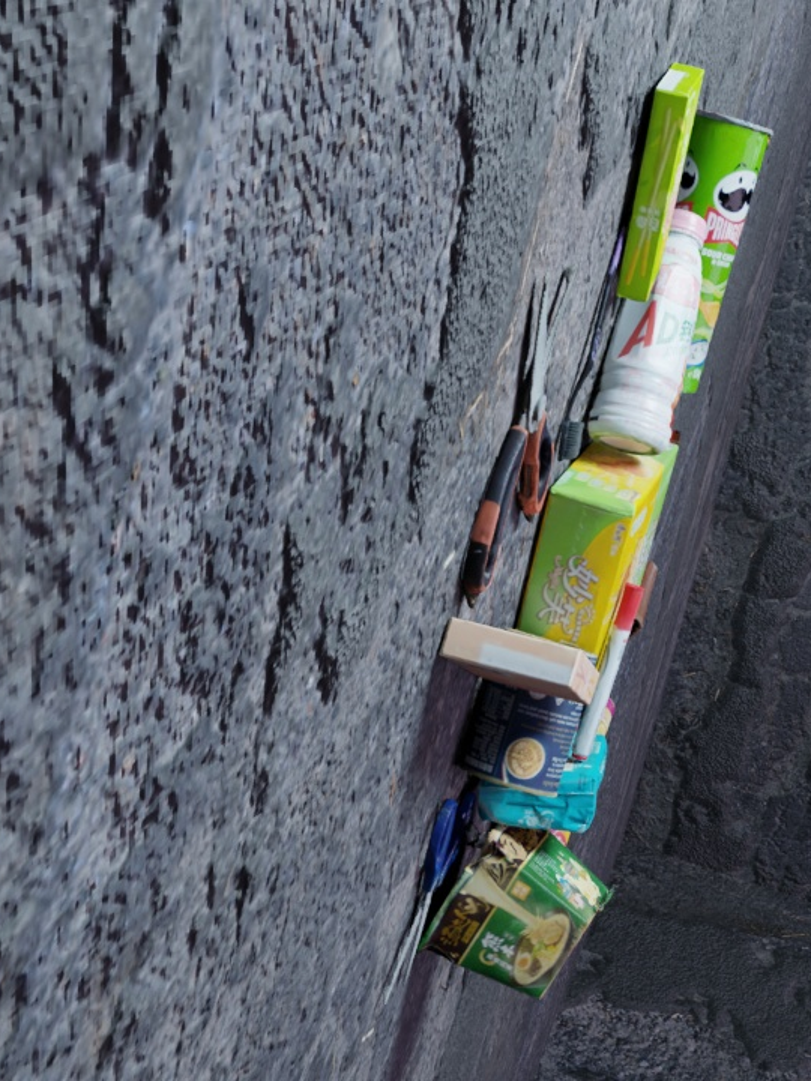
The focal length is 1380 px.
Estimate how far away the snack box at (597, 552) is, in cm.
114.2
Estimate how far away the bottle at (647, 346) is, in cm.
111.4
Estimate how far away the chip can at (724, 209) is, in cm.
119.1
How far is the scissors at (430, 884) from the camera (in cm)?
101.9
